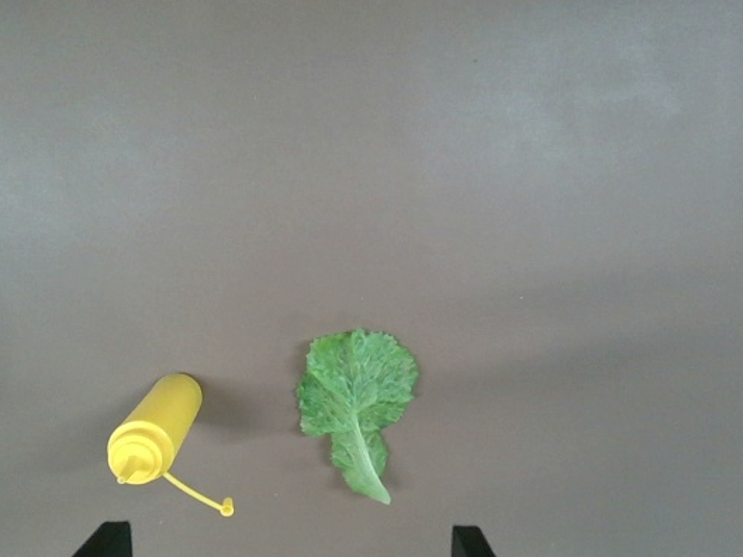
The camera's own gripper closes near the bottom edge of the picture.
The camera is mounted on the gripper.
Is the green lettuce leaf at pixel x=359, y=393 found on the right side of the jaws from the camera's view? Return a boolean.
true
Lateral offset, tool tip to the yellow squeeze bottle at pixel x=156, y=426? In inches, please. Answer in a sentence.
To be in line with the yellow squeeze bottle at pixel x=156, y=426, the fingertips should slide 5 in to the left.
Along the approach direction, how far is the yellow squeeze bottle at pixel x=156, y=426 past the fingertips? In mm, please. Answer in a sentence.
For the fingertips to be even with the yellow squeeze bottle at pixel x=156, y=426, the arm must advance 230 mm.
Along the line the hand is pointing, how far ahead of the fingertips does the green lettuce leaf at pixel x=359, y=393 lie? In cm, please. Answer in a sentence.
Counting only the direction the gripper points, the green lettuce leaf at pixel x=359, y=393 is ahead of the jaw tips by 36 cm.
